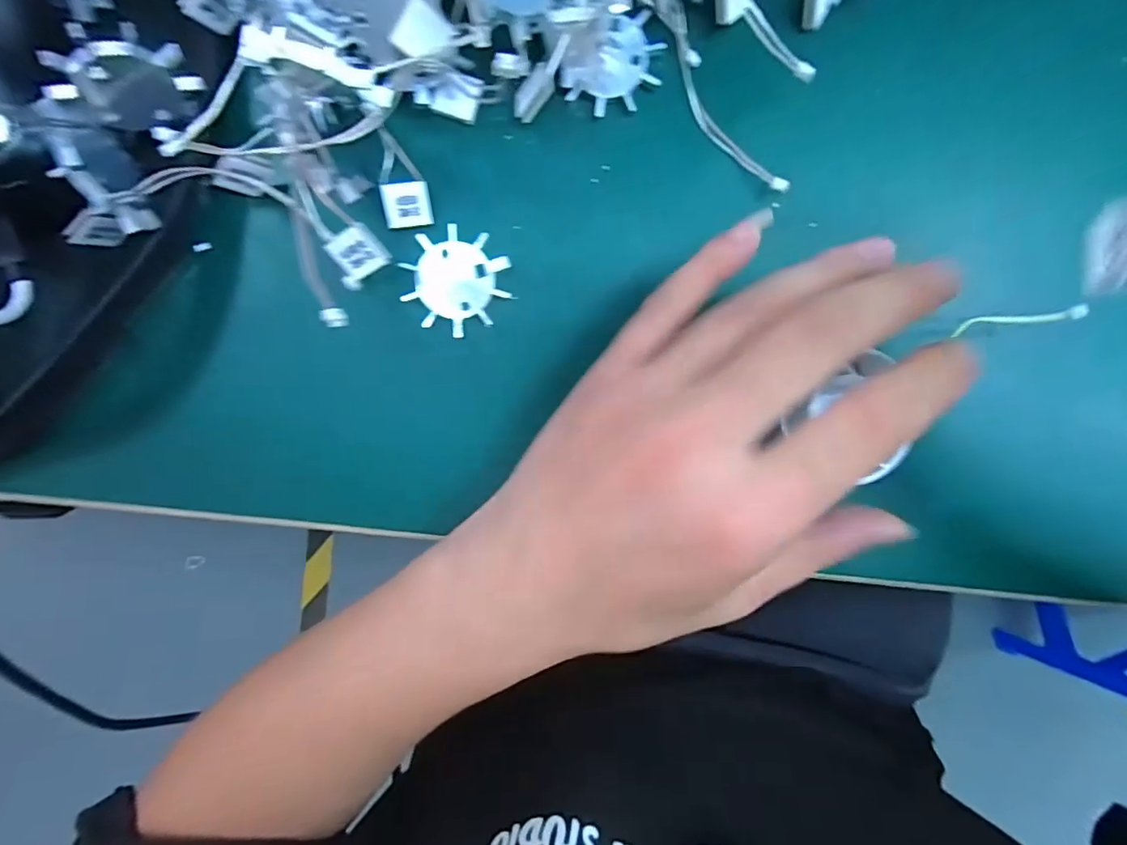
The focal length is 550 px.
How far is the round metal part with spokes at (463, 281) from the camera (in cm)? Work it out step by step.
Edges: (399, 298), (514, 298)
True span ≈ 4.5 cm
Apparent span = 514 - 399 = 115 px
Depth = focal length × true span / apparent span = 550 × 4.5 / 115 = 21.5 cm
